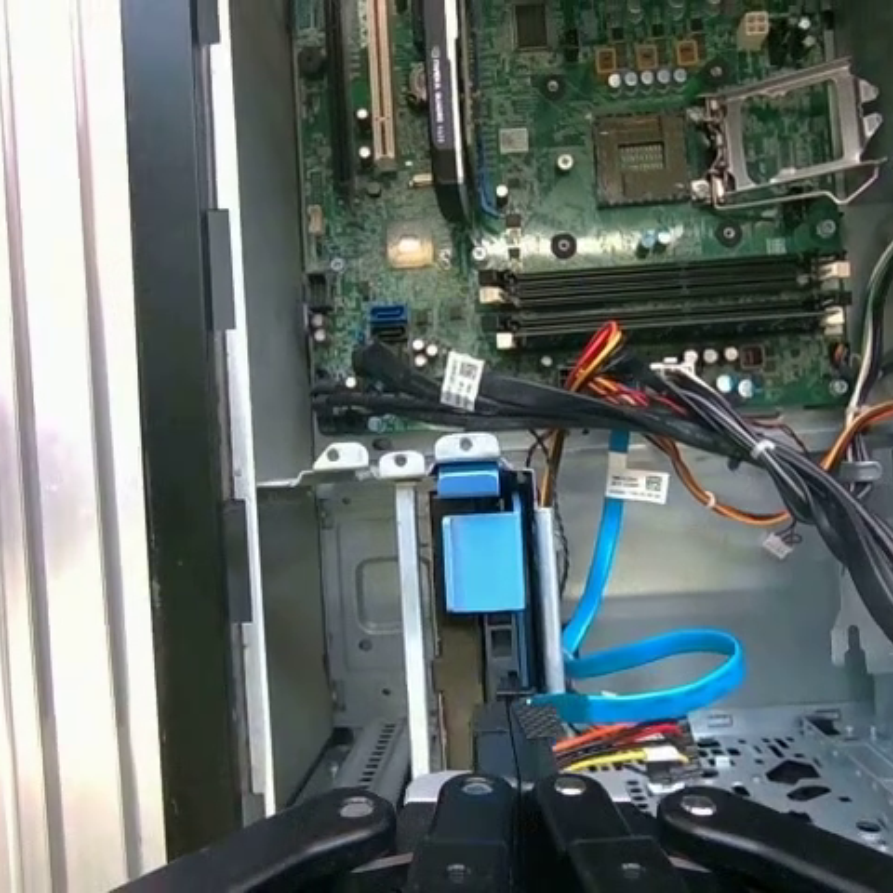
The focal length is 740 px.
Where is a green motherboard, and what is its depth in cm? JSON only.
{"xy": [581, 231], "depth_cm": 33.8}
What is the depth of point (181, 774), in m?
0.184
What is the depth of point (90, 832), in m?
0.369
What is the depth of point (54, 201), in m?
0.373
